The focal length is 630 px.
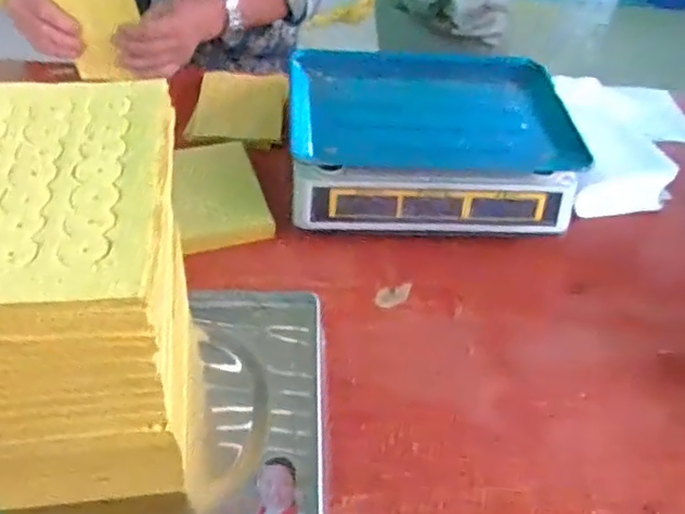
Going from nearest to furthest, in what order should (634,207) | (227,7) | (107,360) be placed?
1. (107,360)
2. (634,207)
3. (227,7)

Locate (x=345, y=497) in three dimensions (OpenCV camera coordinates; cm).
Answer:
(0.2, 19.5, 51.5)

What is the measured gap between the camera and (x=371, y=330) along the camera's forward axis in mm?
638

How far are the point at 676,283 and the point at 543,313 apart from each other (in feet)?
0.568

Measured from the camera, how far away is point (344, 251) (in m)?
0.705

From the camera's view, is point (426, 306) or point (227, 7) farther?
point (227, 7)

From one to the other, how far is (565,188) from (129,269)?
0.547m

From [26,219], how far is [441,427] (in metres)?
0.401

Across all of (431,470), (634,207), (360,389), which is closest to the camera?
(431,470)

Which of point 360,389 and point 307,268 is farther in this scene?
point 307,268

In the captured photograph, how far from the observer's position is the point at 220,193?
27.69 inches

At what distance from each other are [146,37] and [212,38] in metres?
0.112

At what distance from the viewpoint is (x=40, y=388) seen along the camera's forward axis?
0.297m

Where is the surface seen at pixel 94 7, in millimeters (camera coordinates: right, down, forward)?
(-319, -322, 809)

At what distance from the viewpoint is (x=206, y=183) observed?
70.4cm

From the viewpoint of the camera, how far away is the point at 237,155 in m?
0.733

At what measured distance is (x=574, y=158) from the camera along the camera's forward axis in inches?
27.05

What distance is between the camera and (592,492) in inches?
20.84

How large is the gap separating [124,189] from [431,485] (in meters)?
0.361

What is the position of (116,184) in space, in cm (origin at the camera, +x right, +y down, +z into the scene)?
(-11.1, -3.6, 31.0)

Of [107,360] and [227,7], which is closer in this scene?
[107,360]

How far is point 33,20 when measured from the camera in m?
0.809

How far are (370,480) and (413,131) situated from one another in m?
0.410
